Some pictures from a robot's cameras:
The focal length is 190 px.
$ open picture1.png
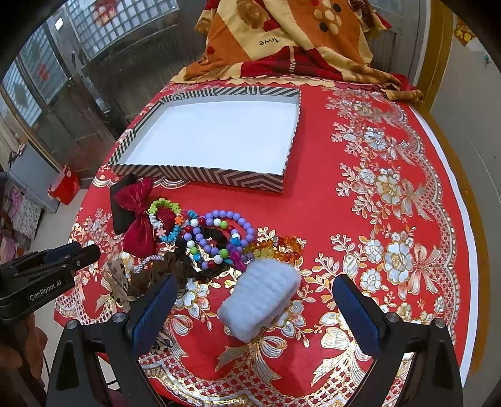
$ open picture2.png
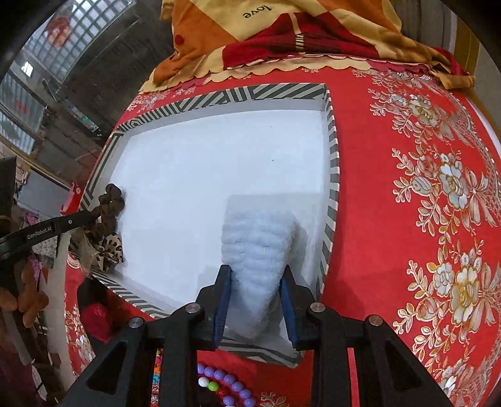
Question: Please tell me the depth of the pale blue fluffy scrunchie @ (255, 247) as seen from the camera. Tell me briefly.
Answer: About 4.4 inches.

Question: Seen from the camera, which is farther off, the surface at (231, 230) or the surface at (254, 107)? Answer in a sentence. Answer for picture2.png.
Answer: It's the surface at (254, 107).

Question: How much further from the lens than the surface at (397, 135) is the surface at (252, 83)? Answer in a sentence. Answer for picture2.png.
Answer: I'd say 3.3 inches.

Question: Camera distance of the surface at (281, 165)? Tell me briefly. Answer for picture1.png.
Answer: Around 10.1 inches.

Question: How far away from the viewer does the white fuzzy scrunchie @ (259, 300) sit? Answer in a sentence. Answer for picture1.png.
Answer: The white fuzzy scrunchie @ (259, 300) sits about 6.1 inches away.

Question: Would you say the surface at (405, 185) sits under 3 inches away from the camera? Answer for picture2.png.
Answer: no

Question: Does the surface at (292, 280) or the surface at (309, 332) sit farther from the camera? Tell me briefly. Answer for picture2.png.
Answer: Looks like the surface at (292, 280).

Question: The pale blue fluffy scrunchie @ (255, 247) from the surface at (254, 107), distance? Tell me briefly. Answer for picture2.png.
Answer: Around 6.5 inches.

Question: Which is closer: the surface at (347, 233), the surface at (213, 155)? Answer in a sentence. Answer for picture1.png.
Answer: That's the surface at (347, 233).

